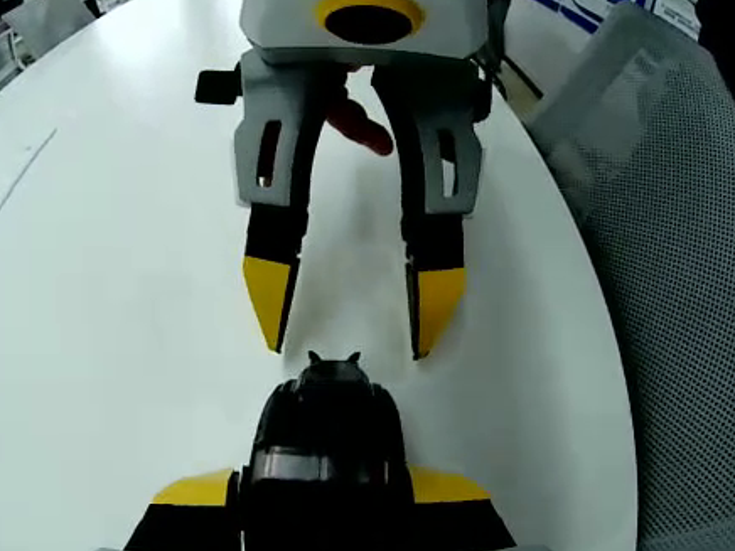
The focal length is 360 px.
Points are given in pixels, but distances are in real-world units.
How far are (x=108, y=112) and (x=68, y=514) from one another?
446 millimetres

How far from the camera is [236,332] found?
19.1 centimetres

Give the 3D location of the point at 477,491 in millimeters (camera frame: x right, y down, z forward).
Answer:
(31, 58, 82)

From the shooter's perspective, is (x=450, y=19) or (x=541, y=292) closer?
(x=450, y=19)

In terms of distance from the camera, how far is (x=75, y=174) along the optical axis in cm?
26.8

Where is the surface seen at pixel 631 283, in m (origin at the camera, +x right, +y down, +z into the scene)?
(0.213, 0.003, 0.232)

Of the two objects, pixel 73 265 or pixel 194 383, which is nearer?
pixel 194 383

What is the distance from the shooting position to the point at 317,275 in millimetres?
216

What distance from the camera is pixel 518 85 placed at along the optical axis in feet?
6.169

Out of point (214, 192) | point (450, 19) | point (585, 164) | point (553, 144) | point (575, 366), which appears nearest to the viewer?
point (450, 19)

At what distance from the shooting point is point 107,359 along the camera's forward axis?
172 mm

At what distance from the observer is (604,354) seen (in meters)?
0.201

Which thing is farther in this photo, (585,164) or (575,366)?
(585,164)

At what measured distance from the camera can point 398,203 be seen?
10.07 inches

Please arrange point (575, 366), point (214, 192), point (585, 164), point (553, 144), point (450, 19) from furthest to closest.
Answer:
point (553, 144), point (585, 164), point (214, 192), point (575, 366), point (450, 19)

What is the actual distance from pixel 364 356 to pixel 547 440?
0.383 feet

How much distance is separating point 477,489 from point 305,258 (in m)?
0.171

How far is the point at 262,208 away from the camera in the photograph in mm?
143

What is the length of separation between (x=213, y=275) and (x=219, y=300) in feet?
0.065

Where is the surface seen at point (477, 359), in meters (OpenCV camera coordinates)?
(0.063, 0.047, 0.194)

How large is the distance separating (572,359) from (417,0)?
21.1cm

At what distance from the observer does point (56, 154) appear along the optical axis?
291mm

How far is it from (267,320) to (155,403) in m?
0.084
